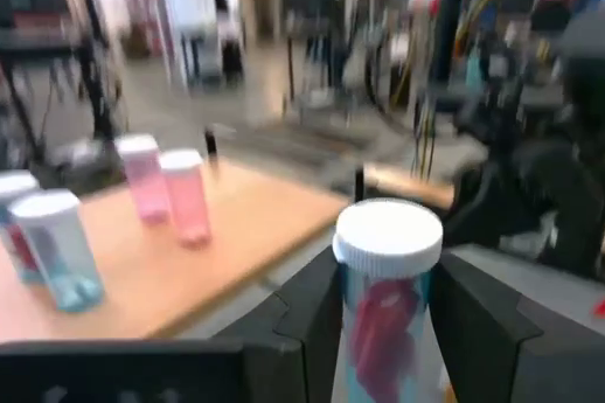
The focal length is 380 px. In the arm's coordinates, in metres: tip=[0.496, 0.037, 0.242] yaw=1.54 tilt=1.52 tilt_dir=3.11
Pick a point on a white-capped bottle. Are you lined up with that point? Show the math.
White-capped bottle: at (386, 292)
Spot straight below the gripper: (386, 262)
Gap right in the image: about -0.002 m
Gap up in the image: about -0.021 m
Image right, in the arm's axes = (cos(yaw), sin(yaw)) = (cos(1.54), sin(1.54)) = (0.031, 1.000)
Image up, in the arm's axes = (-sin(yaw), cos(yaw)) = (-1.000, 0.031)
Move = gap right * image right + gap up * image up = -0.002 * (0.031, 1.000) + (-0.021) * (-1.000, 0.031) = (0.021, -0.003) m
New position = tip + move = (0.496, 0.037) + (0.021, -0.003) = (0.517, 0.034) m
Length of the move = sqrt(0.021^2 + (-0.003)^2) = 0.021 m
Lined up (within 0.02 m)? 0.021 >= 0.02, so no
